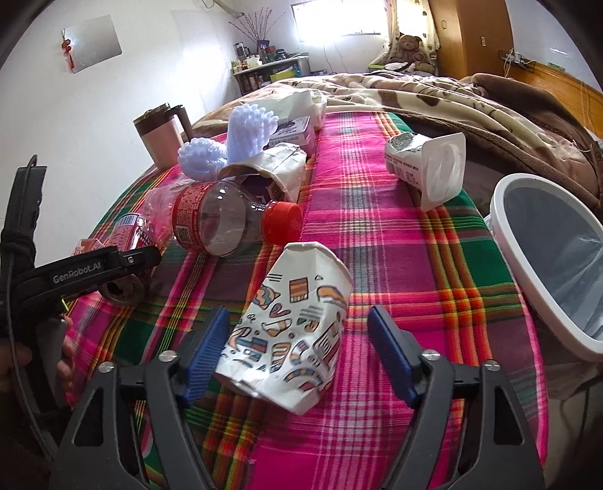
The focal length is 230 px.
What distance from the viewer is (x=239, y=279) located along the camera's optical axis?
168mm

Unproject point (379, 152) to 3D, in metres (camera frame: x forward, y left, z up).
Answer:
(0.251, -0.102, 0.119)

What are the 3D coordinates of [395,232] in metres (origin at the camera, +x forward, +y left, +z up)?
(0.165, -0.076, 0.014)

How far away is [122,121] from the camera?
93.5cm

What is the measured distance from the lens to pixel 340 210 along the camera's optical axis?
0.639 feet

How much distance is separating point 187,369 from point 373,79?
1161mm

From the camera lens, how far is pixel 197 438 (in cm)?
9.1

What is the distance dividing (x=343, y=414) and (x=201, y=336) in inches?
2.97

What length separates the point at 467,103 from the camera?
45.7 centimetres

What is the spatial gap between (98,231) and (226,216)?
0.350 meters

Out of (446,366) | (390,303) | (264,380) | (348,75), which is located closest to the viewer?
(446,366)

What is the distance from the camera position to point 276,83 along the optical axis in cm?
122.0

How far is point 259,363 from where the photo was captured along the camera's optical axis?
0.300 feet

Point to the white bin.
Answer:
[528, 271]

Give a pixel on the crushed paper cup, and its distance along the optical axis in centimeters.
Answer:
[297,323], 10.0 centimeters

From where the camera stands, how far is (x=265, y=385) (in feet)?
0.270

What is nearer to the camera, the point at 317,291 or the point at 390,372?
the point at 390,372

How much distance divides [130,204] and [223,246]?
0.303 metres
